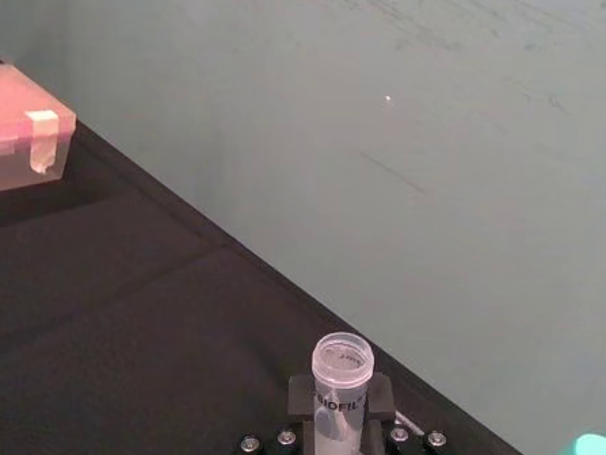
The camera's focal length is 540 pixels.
**Question:** What is the distance between the camera and the test tube at (340, 381)? Round it.
**Answer:** 15 cm

**Question:** Taking pixel (73, 343) as the reference, how far behind it is pixel (265, 272) in depth? Round it.
**Answer:** 10 cm

**Question:** Now find how far the test tube at (340, 381) is from pixel (73, 343). Round it.
**Answer:** 20 cm

**Question:** What's the camera depth reading for pixel (185, 87)? Round it.
**Answer:** 86 cm

